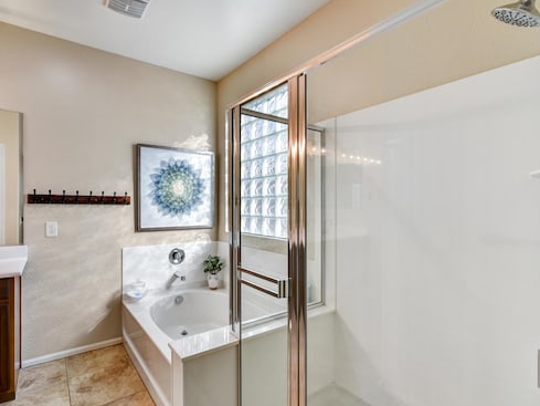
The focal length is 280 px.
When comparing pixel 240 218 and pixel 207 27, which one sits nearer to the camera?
pixel 240 218

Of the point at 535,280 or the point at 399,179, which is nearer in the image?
the point at 535,280

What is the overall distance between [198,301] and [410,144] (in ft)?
7.38

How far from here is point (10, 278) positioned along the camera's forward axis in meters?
1.56

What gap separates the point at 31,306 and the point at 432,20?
10.4 feet

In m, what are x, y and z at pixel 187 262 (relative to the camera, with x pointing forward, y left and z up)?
(2.84, 0.88, -0.63)

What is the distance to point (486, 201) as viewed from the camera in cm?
133

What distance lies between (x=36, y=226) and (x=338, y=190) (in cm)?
231

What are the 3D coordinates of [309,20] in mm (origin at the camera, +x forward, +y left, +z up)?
(2114, -272, 1330)

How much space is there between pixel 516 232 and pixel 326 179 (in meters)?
0.83

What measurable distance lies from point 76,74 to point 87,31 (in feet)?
1.19

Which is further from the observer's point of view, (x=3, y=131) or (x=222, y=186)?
(x=222, y=186)

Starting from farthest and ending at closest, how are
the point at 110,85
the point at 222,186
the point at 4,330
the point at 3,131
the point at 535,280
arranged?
the point at 222,186 → the point at 110,85 → the point at 3,131 → the point at 4,330 → the point at 535,280

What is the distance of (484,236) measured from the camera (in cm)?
134

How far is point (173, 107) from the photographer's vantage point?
2.77 meters

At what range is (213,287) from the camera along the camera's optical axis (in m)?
2.82

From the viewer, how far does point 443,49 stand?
1426mm

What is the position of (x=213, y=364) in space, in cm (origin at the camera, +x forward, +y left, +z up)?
(140, 30, -83)

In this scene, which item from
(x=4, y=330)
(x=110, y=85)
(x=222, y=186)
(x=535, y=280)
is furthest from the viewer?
(x=222, y=186)

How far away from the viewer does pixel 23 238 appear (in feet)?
6.51

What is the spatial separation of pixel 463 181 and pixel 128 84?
2658mm

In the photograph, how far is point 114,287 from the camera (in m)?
2.39

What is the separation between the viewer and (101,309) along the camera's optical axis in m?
2.32
